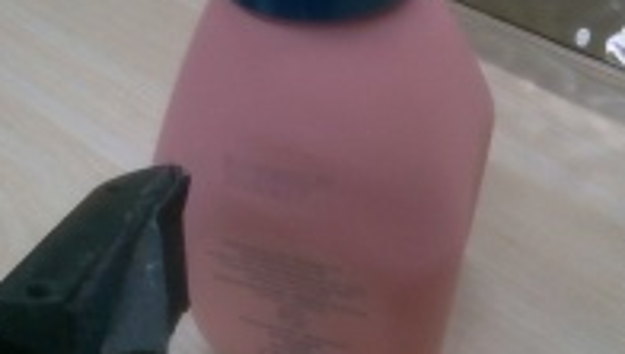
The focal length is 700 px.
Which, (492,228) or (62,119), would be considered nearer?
(492,228)

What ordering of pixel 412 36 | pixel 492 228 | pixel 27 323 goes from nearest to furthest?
pixel 27 323
pixel 412 36
pixel 492 228

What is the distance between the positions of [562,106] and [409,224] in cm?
15.0

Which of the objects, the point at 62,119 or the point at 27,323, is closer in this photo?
the point at 27,323

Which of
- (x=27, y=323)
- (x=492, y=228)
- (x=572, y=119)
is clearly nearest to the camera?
(x=27, y=323)

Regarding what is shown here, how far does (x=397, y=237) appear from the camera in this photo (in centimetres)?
13.3

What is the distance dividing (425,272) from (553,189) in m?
0.11

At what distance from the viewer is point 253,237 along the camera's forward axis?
138 mm

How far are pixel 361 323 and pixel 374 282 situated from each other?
0.053 feet

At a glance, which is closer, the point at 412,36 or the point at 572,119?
the point at 412,36

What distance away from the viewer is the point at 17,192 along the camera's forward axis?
9.59 inches

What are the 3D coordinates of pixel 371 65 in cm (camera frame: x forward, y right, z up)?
(11.8, 1.0, 1.9)

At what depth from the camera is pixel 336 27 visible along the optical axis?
114mm

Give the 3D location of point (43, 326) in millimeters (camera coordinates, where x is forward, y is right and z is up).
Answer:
(67, -25, -14)

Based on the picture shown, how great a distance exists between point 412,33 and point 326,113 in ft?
0.07

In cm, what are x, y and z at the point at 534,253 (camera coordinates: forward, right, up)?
(21.5, 7.0, -2.4)

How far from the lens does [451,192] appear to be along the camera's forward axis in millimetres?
136

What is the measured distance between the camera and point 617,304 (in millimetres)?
201

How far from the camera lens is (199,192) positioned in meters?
0.14

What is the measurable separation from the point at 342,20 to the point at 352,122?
0.059ft

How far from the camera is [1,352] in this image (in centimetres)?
6.8

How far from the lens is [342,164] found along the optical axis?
124 mm

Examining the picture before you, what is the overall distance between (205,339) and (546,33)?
183 millimetres
